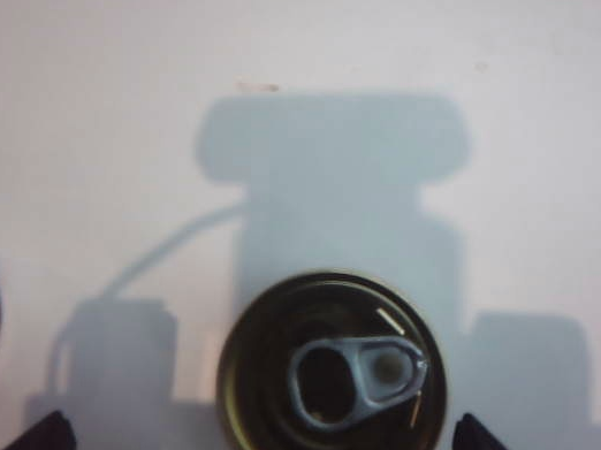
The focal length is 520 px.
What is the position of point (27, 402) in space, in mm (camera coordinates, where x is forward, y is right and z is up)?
(171, -88, -57)

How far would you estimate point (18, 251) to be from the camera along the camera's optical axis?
177 mm

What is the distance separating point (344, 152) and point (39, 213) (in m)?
0.10

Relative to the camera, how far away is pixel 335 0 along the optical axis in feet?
0.56

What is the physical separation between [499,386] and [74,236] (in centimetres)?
14.1

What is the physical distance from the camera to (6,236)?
17.8 cm

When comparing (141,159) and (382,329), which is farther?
(141,159)

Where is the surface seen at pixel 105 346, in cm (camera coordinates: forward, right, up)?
(16.9, -6.2, -3.9)

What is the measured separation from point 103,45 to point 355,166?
0.313 ft

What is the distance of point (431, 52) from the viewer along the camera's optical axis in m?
0.16

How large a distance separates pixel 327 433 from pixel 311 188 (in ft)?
0.24

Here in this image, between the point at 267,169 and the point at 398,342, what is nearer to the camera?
the point at 398,342

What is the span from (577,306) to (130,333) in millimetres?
136

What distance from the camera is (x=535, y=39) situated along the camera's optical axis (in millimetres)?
160

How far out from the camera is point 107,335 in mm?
170

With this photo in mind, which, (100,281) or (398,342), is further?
(100,281)

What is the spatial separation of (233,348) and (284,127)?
0.07 metres

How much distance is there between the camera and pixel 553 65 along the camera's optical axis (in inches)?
6.23

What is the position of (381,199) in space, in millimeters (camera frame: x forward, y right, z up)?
(162, 25, 8)

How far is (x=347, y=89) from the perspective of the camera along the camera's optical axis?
0.17 m

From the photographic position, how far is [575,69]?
157 mm
